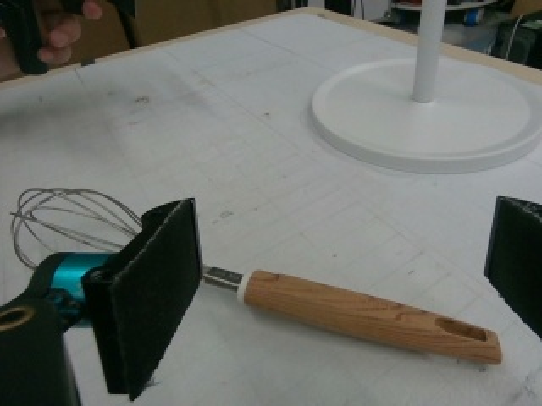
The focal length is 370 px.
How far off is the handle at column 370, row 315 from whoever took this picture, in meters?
0.161 m
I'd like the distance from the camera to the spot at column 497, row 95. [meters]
0.318 m
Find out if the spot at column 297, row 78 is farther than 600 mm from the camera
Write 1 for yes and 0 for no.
0
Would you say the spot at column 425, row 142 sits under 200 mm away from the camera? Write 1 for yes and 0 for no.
0
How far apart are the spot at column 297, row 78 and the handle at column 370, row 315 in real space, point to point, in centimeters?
32.8 cm
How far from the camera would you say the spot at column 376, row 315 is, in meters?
0.161 m
